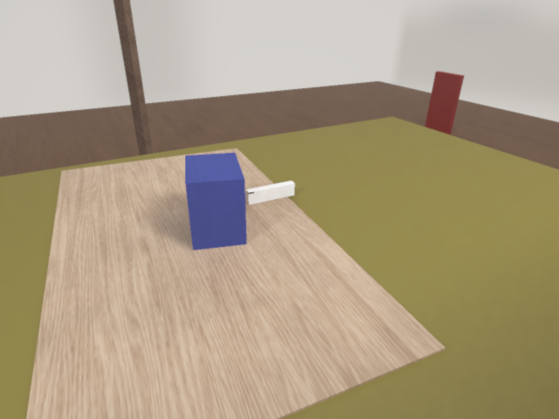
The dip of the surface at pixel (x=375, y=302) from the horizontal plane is 0 deg.
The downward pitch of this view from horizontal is 28 deg.
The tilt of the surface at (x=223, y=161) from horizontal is 0 deg.
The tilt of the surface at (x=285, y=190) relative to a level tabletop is 90 deg.
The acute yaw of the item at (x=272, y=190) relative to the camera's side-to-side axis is 27 deg.
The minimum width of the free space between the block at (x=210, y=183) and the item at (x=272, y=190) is 0.020 m.
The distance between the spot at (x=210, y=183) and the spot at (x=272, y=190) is 0.144 m.
